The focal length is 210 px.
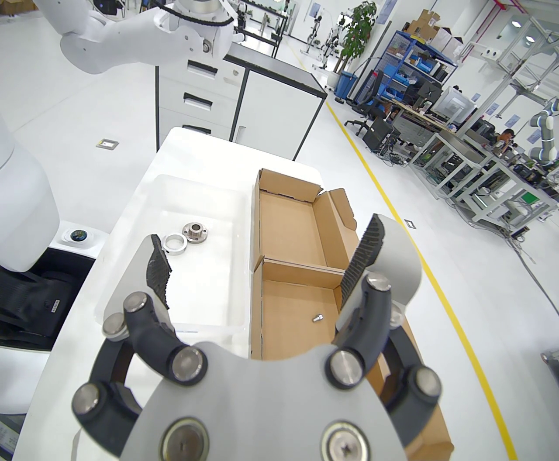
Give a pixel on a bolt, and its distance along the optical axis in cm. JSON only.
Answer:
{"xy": [316, 318], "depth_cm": 43.9}

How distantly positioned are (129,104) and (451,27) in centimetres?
609.2

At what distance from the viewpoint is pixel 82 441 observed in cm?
22.7

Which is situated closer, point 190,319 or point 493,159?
point 190,319

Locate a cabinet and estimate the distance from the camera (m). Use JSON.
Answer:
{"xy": [245, 96], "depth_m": 0.948}

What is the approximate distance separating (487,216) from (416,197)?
131.8 centimetres

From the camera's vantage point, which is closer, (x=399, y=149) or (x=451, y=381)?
(x=451, y=381)

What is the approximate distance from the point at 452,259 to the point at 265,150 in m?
2.396

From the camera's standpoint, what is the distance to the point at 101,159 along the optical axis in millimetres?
1547

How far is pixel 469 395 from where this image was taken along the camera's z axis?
1.191 metres

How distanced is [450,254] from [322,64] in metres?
5.528

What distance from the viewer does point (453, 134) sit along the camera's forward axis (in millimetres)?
3512

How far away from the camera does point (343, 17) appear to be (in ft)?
14.336

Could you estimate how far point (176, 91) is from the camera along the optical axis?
92.7cm

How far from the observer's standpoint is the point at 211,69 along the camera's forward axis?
0.883 meters

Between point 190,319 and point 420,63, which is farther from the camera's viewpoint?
point 420,63

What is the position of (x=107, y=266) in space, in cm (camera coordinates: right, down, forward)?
(-28.8, 7.9, 37.0)

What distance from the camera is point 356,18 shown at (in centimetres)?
406.5

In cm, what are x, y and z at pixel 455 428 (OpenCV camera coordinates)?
(106.7, 117.8, 103.5)
